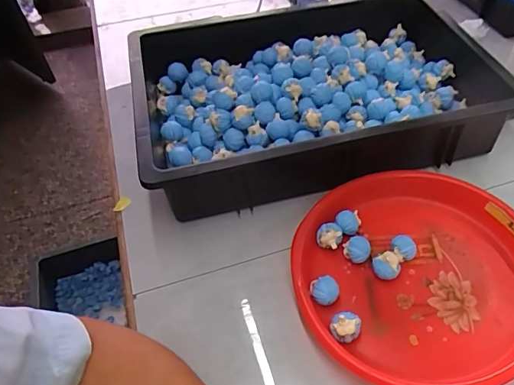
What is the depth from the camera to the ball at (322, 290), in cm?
45.2
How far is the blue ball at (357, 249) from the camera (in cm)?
48.5
